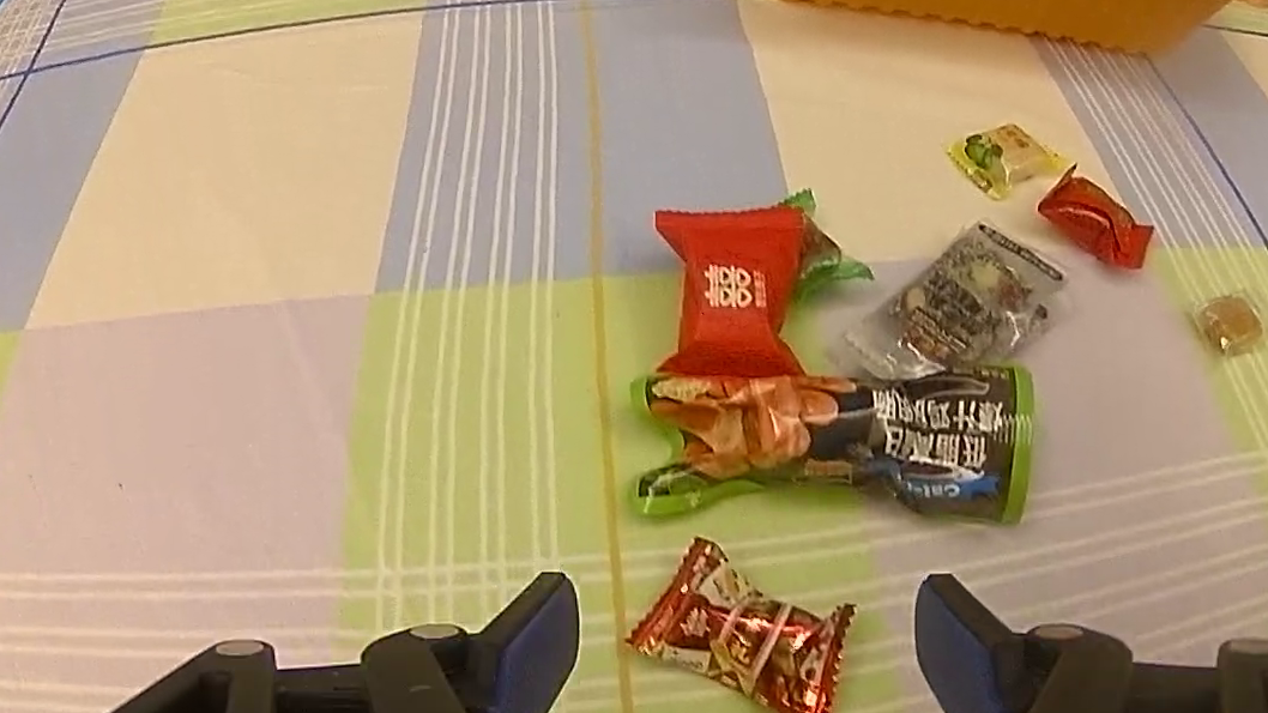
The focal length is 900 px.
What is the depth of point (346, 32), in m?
0.364
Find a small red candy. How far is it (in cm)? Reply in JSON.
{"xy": [742, 255], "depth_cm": 27.8}
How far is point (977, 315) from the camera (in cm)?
28.1
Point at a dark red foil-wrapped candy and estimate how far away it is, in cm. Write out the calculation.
Position in the image: (761, 645)
Opposite edges: (665, 590), (838, 673)
Span in the image = √((838 − 665)² + (673 − 590)²) = 192 px
Real span ≈ 4.9 cm
Distance from the camera = focal length × real span ÷ span in the image = 900 × 4.9 ÷ 192 = 23.0 cm
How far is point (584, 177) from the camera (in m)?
0.326
